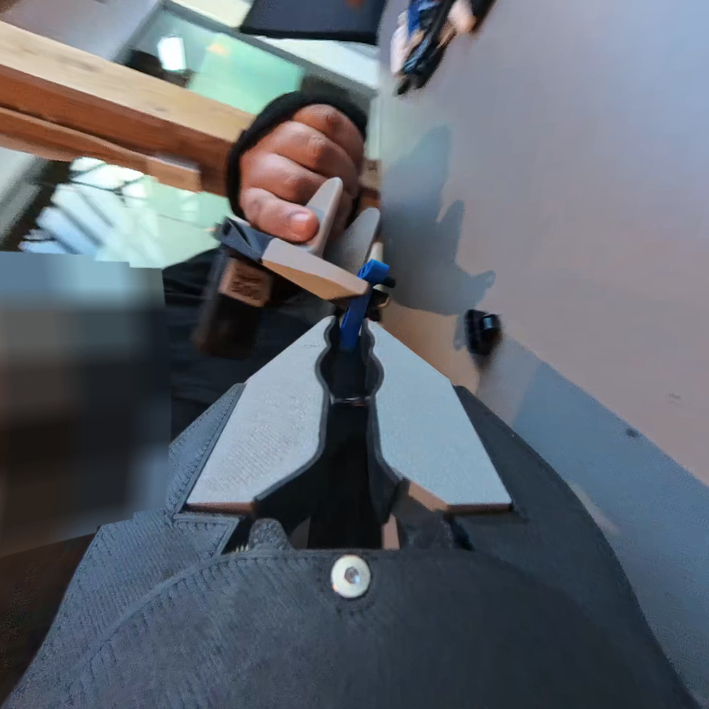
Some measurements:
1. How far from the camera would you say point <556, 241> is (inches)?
5.1 inches
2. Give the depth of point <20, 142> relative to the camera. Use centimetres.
83.8 centimetres
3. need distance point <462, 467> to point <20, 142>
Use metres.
1.320 metres
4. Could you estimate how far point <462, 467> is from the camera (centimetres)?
7.2 centimetres
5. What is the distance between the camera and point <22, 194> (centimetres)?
219.2 centimetres
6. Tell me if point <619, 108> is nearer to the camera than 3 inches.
no
